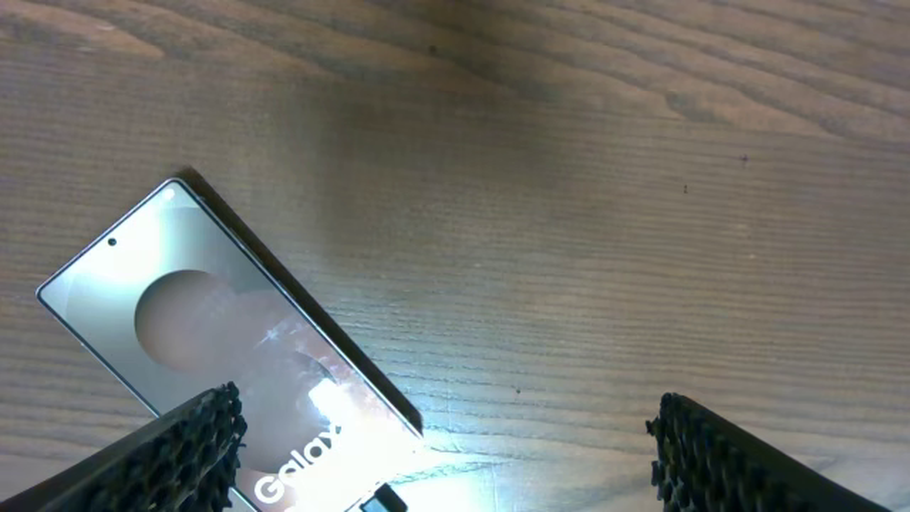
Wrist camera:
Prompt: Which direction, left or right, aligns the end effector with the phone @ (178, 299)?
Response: Left.

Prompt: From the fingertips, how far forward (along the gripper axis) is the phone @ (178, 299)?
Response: 0.099 m.

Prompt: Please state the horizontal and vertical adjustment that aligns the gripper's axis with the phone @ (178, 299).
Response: Left by 0.121 m, down by 0.032 m.

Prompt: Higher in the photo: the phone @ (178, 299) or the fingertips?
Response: The phone @ (178, 299).

